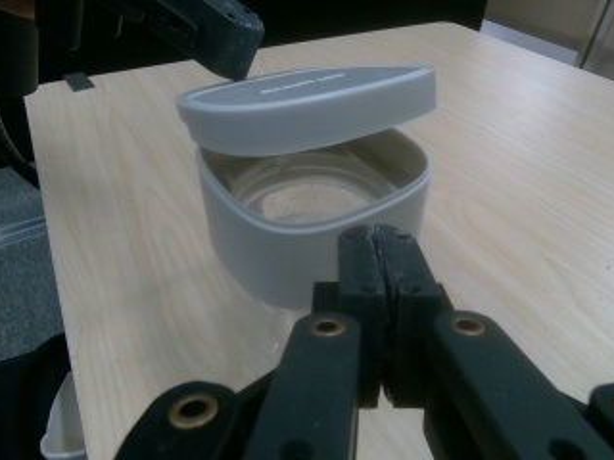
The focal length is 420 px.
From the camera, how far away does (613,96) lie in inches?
17.28

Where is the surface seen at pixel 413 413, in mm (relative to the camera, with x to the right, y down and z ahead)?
(47, 81, 181)

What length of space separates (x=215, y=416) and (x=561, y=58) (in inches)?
76.33

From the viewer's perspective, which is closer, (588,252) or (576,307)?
(576,307)

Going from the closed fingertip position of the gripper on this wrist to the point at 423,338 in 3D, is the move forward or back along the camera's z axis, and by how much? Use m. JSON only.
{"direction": "back", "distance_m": 0.039}

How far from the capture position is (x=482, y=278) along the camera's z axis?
0.241 metres

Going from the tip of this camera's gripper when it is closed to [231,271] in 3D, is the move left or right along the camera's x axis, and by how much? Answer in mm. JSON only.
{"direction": "left", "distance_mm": 43}

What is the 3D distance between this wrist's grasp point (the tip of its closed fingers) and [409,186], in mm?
26

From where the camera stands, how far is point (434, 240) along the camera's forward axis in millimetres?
267

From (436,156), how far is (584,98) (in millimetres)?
229

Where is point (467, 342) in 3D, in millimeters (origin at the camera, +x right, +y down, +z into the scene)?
(25, 17, 63)

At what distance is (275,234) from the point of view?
0.394ft

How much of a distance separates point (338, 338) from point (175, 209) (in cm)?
25.0

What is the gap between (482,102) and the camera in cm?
42.7

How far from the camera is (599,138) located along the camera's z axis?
0.369 m

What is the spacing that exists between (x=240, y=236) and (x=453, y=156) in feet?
0.883

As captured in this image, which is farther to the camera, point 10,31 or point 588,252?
point 588,252

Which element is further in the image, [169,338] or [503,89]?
[503,89]

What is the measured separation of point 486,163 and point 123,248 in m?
0.281

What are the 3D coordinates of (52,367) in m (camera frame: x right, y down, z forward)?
(-0.172, 0.093, 0.292)

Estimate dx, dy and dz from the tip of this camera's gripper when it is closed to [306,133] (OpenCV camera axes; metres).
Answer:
(-0.016, -0.034, 0.006)

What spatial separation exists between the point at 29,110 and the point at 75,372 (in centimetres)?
31.4

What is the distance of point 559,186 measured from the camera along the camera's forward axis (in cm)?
31.2

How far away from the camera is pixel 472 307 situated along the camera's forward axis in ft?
0.736

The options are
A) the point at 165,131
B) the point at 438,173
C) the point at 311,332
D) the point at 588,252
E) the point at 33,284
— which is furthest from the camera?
the point at 33,284

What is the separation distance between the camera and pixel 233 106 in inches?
4.63

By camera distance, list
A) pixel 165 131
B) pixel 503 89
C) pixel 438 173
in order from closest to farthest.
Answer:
pixel 438 173
pixel 165 131
pixel 503 89
